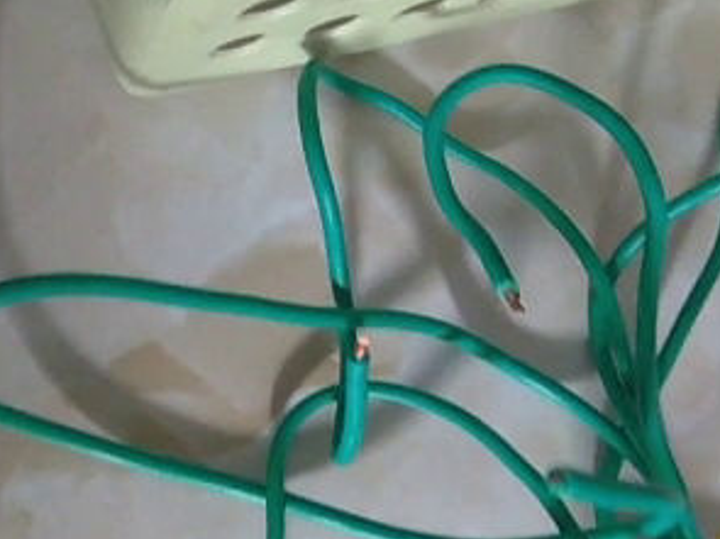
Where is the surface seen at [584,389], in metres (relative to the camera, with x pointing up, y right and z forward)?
(-0.020, 0.037, 0.170)

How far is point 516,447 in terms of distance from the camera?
0.164 meters

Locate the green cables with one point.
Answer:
(125, 284)

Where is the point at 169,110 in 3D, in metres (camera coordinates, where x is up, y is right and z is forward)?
(0.025, -0.031, 0.151)

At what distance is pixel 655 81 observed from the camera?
0.605ft

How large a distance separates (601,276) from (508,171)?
0.078 ft

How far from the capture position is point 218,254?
0.150 meters

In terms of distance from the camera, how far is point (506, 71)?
0.170 m

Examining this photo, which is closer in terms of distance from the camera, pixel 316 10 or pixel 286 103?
pixel 316 10

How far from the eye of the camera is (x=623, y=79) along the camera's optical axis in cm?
18.2

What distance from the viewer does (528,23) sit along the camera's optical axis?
17.7 cm

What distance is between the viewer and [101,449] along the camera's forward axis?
5.47 inches

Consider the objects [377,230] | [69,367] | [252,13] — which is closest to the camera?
[252,13]

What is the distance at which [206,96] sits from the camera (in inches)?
6.04

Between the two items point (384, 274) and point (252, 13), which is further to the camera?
point (384, 274)

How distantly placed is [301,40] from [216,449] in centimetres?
6.3

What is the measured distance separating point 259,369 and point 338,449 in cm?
1.7

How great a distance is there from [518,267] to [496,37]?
41 mm
